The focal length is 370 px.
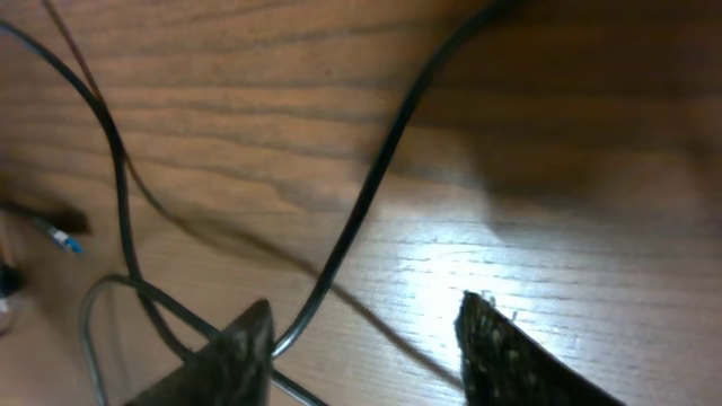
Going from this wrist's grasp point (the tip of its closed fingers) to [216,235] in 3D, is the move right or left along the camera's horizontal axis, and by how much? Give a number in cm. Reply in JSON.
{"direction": "left", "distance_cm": 6.4}

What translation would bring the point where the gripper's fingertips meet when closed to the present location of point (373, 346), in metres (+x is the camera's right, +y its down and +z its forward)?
(0.007, 0.025, 0.055)

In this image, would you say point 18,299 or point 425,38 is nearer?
point 425,38

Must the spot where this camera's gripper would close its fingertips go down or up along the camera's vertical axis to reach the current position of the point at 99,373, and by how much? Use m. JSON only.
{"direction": "down", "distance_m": 0.084}

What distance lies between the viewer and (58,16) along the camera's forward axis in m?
0.168

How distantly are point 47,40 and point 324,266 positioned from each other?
173mm

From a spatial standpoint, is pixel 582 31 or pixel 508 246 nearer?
pixel 582 31

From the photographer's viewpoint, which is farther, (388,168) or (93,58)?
(93,58)

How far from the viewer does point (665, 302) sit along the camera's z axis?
0.341 ft

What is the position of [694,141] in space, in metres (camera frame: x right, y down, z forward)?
(0.085, -0.015, 0.092)

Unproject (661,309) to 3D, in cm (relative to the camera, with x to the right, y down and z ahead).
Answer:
(8.8, 3.1, 10.5)

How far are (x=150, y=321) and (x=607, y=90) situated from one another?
0.237 meters

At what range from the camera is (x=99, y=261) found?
0.689 ft

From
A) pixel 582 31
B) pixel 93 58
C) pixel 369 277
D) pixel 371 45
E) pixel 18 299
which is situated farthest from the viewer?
pixel 18 299

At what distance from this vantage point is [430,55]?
0.110 metres

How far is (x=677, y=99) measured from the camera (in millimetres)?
91

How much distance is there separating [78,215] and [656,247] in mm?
264

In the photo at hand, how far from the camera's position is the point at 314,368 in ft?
0.546

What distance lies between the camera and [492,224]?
11.7 centimetres

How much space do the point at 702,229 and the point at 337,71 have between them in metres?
0.114

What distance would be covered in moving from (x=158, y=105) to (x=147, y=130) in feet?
0.048

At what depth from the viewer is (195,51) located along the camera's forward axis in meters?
0.143

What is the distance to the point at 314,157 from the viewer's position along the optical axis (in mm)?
136

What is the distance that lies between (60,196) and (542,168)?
0.246m

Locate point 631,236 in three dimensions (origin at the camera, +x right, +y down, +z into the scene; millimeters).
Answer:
(78, 10, 103)

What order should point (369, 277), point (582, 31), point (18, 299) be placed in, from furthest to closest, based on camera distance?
1. point (18, 299)
2. point (369, 277)
3. point (582, 31)

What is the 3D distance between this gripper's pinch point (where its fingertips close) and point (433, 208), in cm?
5.0
